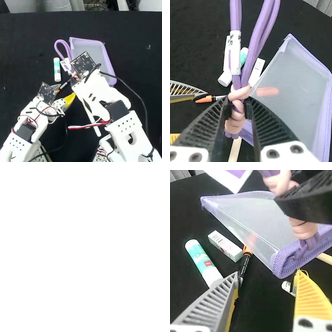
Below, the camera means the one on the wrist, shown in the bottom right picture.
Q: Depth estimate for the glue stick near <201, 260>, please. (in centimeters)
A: 21.1 cm.
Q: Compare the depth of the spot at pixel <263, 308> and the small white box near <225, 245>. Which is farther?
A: The small white box near <225, 245>.
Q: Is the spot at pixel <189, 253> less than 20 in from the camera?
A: Yes.
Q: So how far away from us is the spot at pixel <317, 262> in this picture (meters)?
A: 0.226 m.
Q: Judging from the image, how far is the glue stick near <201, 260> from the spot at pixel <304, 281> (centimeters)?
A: 14.0 cm.
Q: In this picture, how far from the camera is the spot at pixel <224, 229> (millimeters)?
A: 278 mm.
